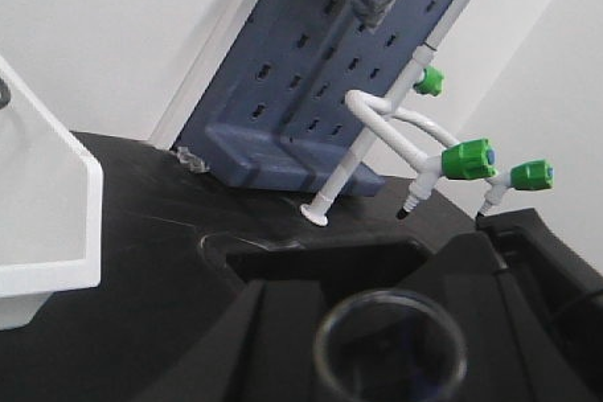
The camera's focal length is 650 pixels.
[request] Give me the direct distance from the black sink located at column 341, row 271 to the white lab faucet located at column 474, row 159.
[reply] roughly 10.6 inches
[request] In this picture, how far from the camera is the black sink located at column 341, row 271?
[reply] roughly 33.1 inches
